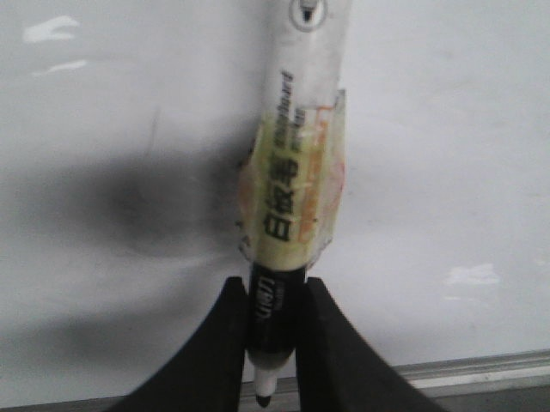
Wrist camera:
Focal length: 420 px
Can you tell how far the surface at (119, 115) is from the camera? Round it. 5 inches
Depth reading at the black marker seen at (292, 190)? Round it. 3 inches
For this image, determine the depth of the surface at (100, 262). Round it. 6 inches
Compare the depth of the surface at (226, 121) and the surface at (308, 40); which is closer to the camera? The surface at (308, 40)
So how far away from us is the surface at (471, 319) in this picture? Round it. 7 inches
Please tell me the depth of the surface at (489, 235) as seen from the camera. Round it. 6 inches
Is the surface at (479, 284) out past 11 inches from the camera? No
